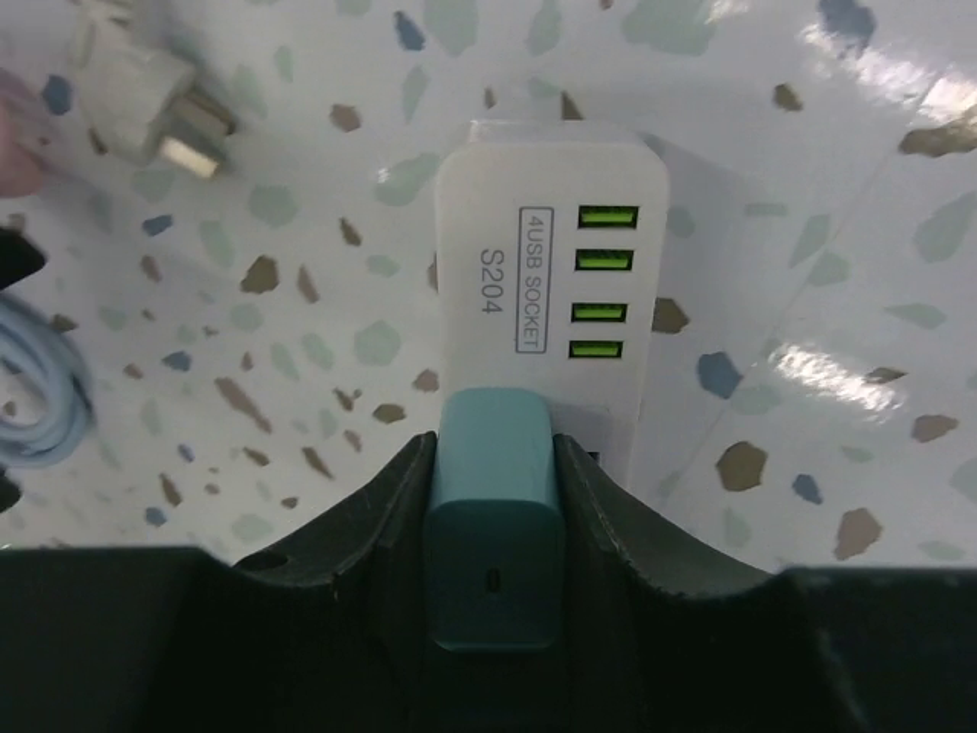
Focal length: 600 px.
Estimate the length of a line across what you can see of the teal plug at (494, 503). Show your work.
Actual size ≈ 5.8 cm
Opposite edges: (494, 388), (494, 651)
Apparent size = 651 - 388 = 263 px
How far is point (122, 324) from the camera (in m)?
0.251
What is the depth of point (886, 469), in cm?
17.4
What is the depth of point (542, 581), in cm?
12.0
